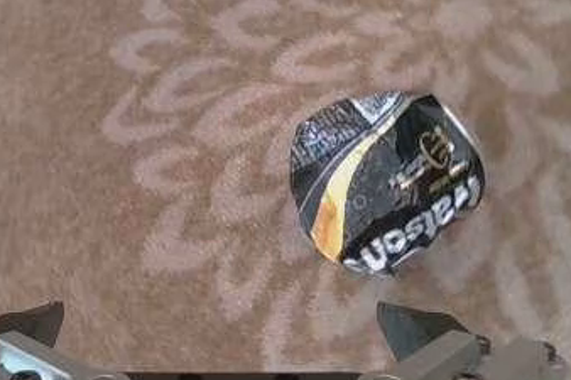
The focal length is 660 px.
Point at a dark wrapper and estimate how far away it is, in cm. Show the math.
Position in the image: (387, 181)
Edge pixels: (302, 227), (457, 119)
Apparent size = sqrt((457 - 302)^2 + (227 - 119)^2) = 189 px
Physical size ≈ 9.4 cm
Distance = focal length * physical size / apparent size = 660 * 9.4 / 189 = 32.8 cm
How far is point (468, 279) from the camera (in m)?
0.322
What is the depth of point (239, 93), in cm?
41.8
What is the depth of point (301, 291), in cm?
35.0
